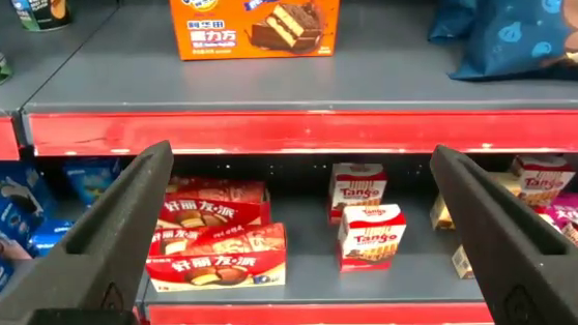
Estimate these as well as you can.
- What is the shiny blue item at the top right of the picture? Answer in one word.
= Bag
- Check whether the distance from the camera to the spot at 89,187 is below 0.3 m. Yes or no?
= no
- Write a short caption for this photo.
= A gripper in front of shelves stocked with boxed snacks.
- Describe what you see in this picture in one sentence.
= Two dark gripper fingers reach toward grey store shelves with red edges, which hold packaged snacks including red boxes, Tango boxes, blue packages and an orange box.
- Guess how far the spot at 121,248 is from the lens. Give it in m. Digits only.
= 0.082
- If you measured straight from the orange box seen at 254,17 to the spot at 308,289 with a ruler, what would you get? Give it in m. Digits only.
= 0.469
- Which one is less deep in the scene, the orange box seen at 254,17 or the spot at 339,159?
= orange box seen at 254,17
